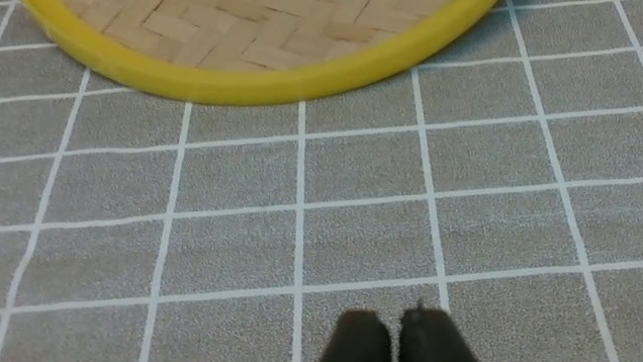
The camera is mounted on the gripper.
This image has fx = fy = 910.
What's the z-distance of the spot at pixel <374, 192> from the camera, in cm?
The camera is 33.2 cm from the spot at pixel <374, 192>.

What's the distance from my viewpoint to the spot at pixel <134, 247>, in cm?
Depth: 32.5 cm.

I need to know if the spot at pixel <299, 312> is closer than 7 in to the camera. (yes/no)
No.

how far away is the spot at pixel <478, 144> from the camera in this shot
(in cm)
Looks like 34.5 cm.

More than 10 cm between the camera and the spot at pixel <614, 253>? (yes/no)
Yes.

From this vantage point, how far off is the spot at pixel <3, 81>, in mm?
The spot at pixel <3, 81> sits about 407 mm away.

